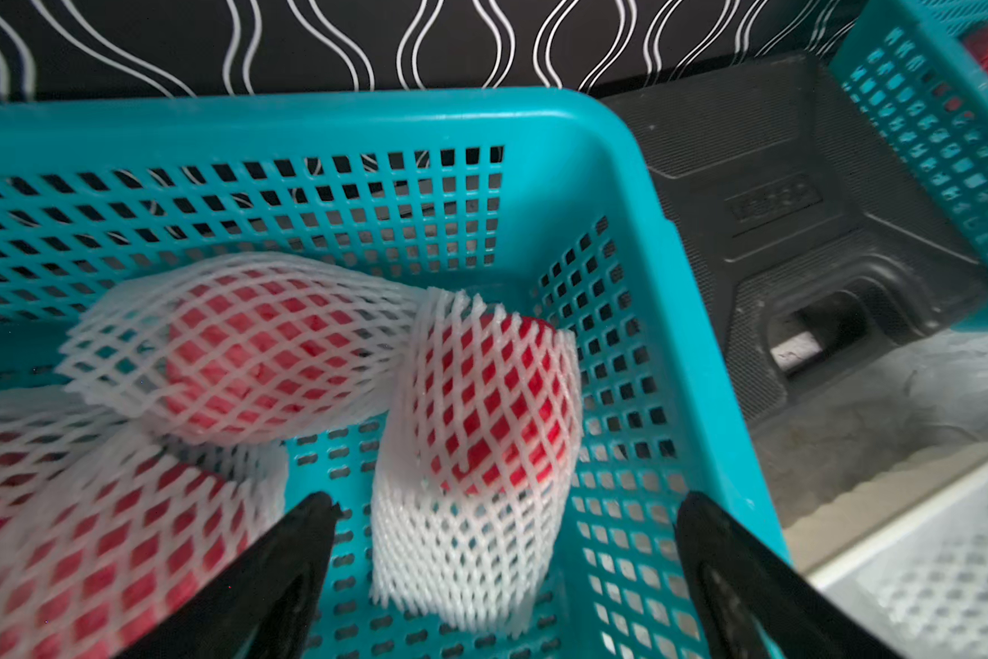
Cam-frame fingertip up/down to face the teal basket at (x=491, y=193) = Up.
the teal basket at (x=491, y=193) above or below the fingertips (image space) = Above.
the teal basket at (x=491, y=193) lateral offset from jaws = 10 mm left.
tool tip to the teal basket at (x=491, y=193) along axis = 123 mm.
